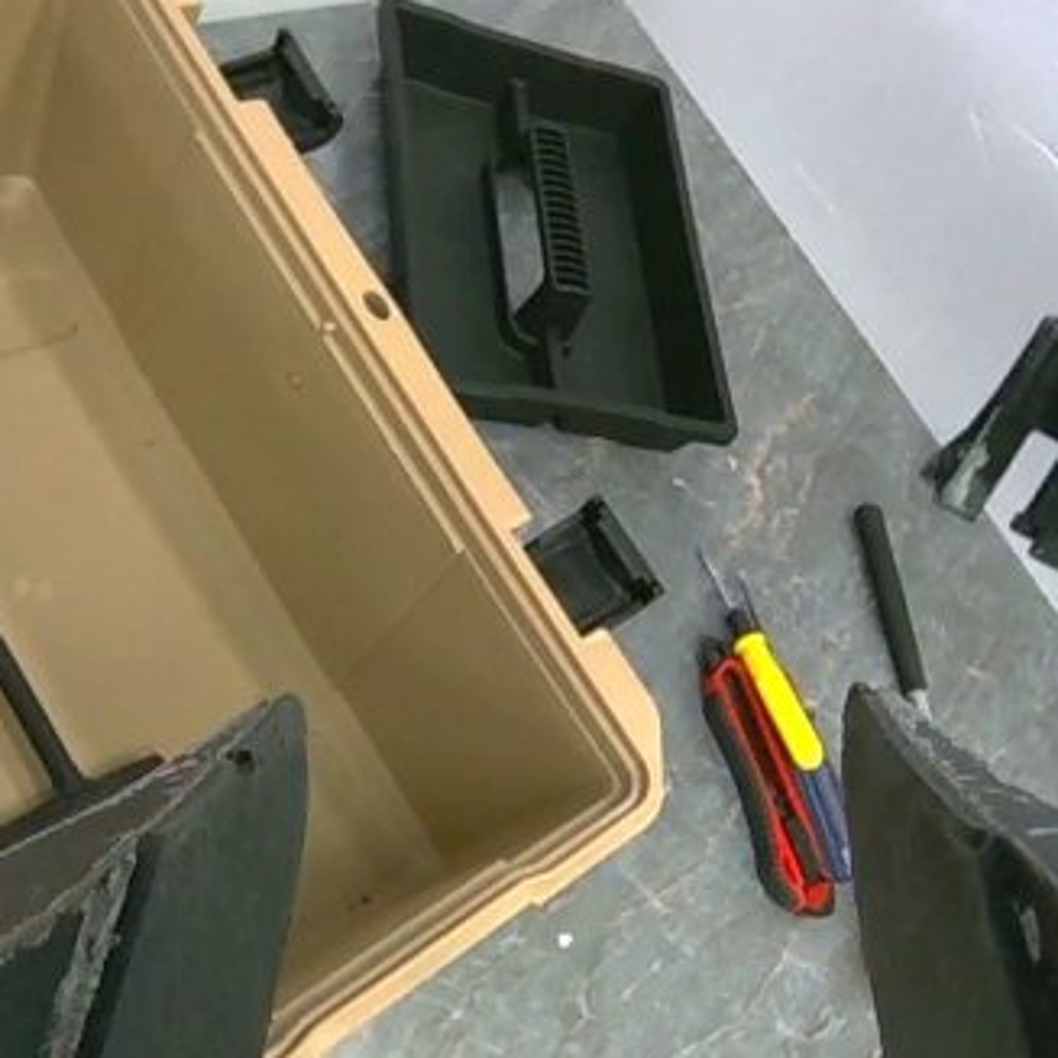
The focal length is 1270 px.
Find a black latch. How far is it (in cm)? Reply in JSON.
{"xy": [587, 554], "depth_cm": 52.4}
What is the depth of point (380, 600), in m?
0.535
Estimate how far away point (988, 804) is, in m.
0.106
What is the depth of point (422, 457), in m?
0.480
